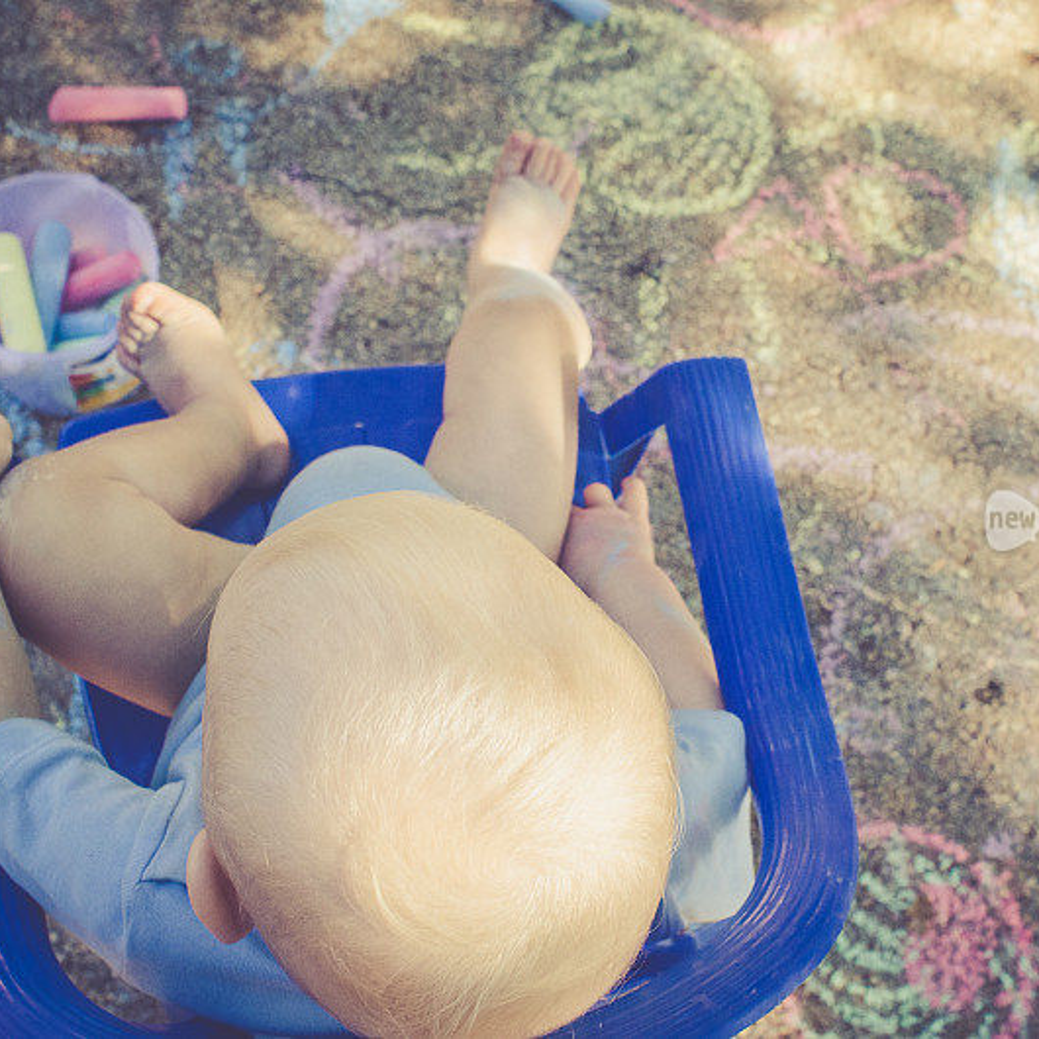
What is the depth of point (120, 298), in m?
1.07
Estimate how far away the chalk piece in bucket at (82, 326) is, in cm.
105.4
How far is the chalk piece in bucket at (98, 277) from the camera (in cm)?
106.0
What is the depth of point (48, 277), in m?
1.04
